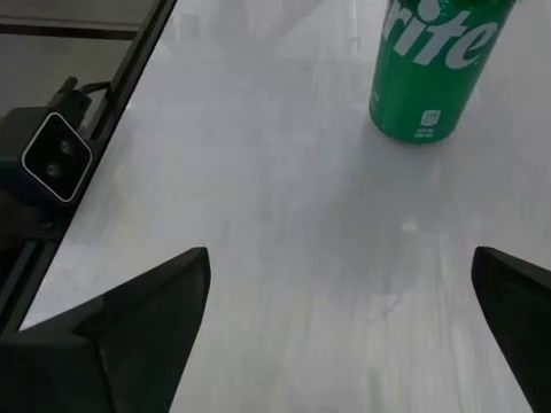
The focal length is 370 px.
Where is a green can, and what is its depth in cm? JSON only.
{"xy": [440, 32], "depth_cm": 18.9}
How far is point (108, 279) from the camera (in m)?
0.217
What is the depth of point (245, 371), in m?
0.191
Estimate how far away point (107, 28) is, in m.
1.472
